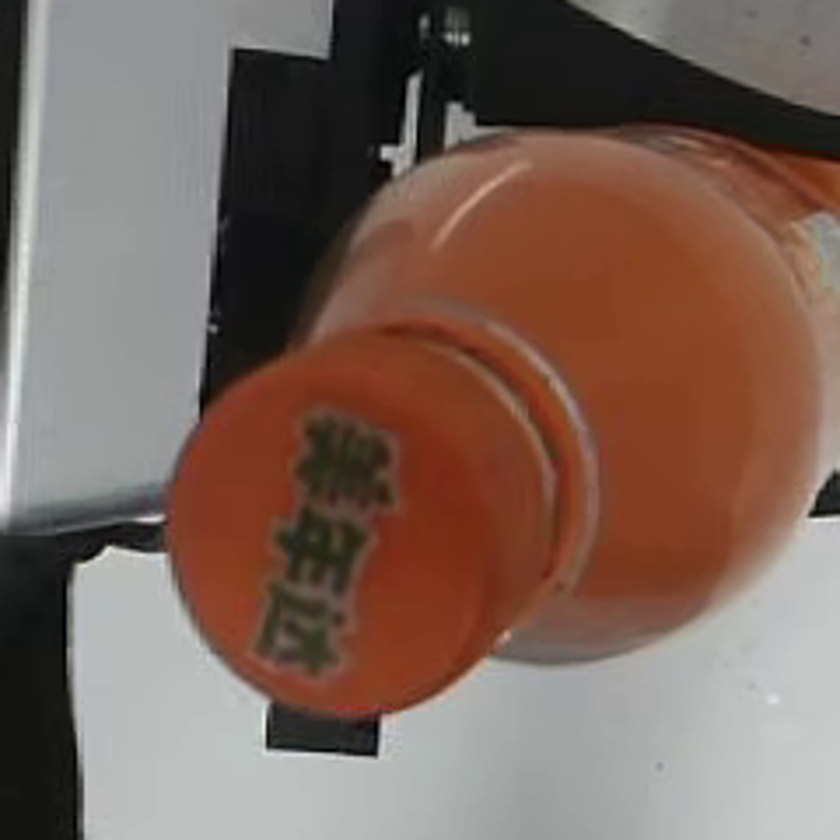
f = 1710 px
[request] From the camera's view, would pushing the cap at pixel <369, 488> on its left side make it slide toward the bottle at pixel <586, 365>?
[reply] yes
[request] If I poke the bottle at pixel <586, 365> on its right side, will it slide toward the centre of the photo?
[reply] yes
